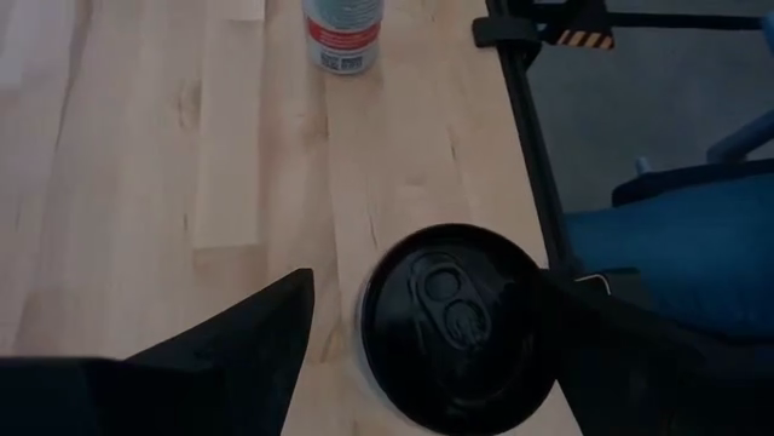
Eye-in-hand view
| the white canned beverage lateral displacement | Left 1.6 inches. |
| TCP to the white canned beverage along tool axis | 7.4 inches. |
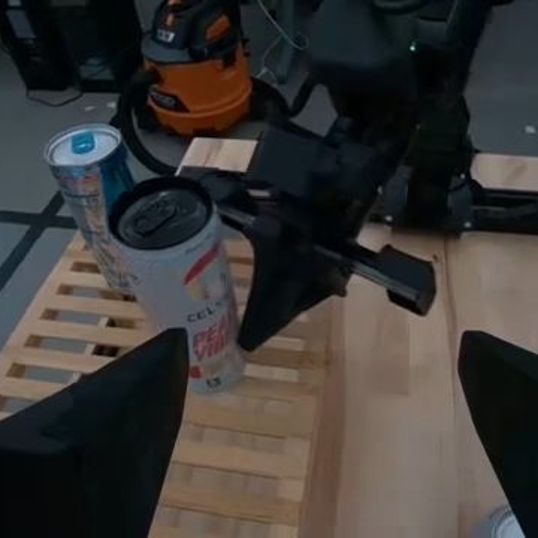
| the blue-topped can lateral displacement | Left 5.8 inches. |
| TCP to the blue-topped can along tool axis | 9.2 inches. |
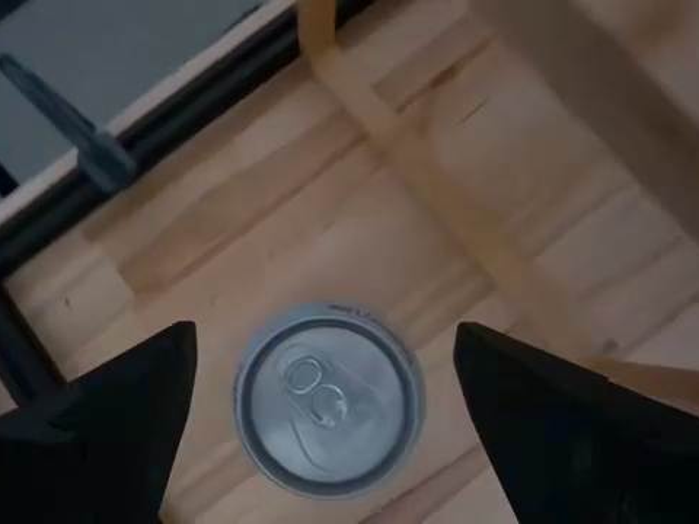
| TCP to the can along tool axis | 0.6 inches. |
